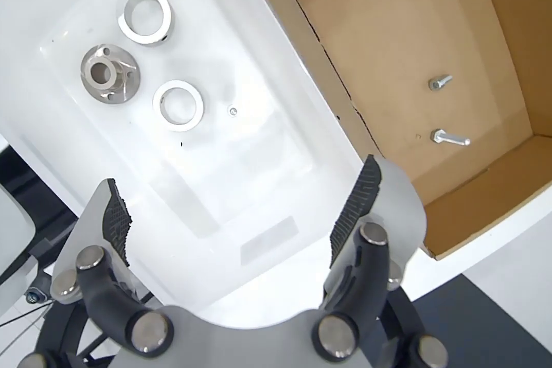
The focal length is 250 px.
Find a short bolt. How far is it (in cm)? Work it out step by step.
Position in the image: (440, 82)
Opposite edges: (429, 86), (452, 78)
Apparent size = √((452 - 429)² + (86 - 78)²) = 24 px
Real size ≈ 2.5 cm
Distance from the camera = focal length · real size / apparent size = 250 · 2.5 / 24 = 26.0 cm
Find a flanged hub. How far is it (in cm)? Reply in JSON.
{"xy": [109, 73], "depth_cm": 22.7}
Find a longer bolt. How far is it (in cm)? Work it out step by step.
Position in the image: (450, 139)
Opposite edges: (430, 135), (469, 139)
Apparent size = √((469 - 430)² + (139 - 135)²) = 39 px
Real size ≈ 3.7 cm
Distance from the camera = focal length · real size / apparent size = 250 · 3.7 / 39 = 23.7 cm
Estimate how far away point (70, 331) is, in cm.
7.3
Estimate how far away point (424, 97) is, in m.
0.254
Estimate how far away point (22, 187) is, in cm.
62.3
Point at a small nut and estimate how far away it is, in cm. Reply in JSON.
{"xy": [233, 110], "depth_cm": 25.7}
